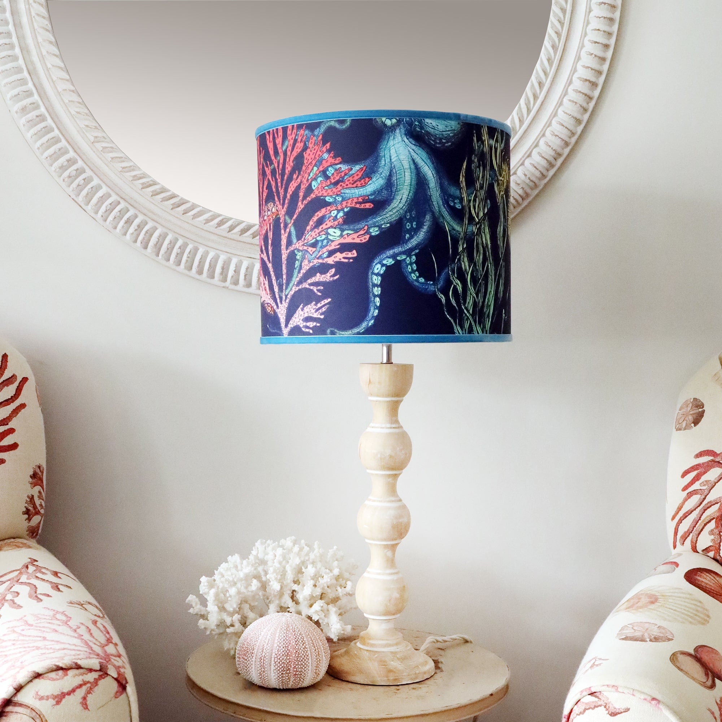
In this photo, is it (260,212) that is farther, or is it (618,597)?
(618,597)

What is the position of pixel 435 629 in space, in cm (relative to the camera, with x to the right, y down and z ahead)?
(14, 50, 140)

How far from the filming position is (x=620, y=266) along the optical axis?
1349 millimetres

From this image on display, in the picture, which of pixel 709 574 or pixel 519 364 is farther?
pixel 519 364

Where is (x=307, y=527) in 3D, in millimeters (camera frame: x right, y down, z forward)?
(-99, 310, 1402)

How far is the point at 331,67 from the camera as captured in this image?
1340 millimetres

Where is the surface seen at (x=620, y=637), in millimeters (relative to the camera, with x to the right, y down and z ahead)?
(293, 312, 853)

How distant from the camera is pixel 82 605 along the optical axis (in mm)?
912

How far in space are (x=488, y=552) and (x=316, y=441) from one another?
378 millimetres

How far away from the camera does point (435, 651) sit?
117cm

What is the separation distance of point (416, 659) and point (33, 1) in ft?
4.12

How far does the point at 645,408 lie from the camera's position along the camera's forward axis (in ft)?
4.46

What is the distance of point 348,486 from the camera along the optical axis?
1398 mm

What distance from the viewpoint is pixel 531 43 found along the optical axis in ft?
4.33

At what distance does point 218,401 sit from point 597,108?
855 millimetres

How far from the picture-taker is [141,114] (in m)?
1.35

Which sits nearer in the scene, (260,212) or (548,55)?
(260,212)

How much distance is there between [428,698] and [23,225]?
105 cm

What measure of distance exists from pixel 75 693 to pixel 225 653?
1.49 ft

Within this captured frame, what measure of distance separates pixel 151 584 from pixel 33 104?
0.89 m

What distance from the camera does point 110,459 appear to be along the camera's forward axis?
1.40 metres
